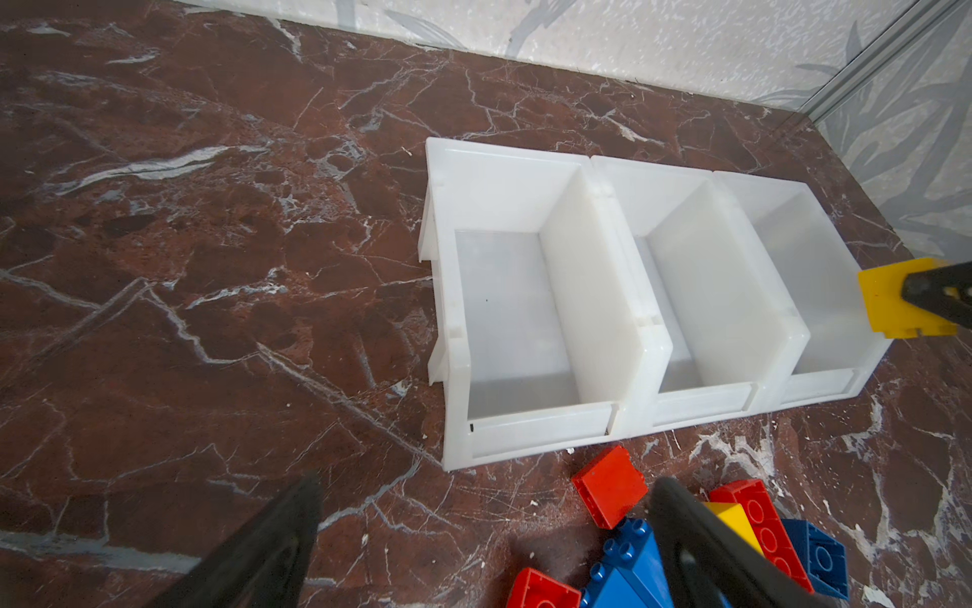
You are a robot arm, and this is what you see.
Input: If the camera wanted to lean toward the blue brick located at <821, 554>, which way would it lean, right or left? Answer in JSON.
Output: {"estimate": "right"}
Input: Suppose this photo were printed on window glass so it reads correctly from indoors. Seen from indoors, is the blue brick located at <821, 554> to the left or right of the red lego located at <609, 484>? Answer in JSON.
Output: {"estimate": "right"}
